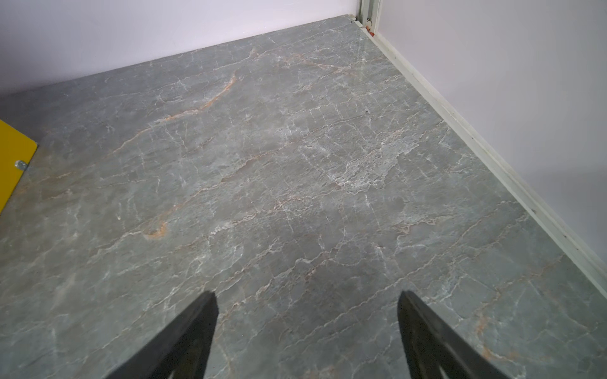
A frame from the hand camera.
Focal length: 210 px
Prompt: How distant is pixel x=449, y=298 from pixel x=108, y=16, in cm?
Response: 52.5 cm or so.

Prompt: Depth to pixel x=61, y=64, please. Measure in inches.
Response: I'd estimate 13.0 in.

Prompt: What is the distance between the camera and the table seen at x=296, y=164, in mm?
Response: Estimated at 217 mm.

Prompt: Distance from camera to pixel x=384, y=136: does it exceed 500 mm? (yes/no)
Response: No

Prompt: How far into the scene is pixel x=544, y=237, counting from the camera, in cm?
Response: About 16.3 cm.

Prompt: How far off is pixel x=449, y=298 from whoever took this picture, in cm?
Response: Close to 14.8 cm.

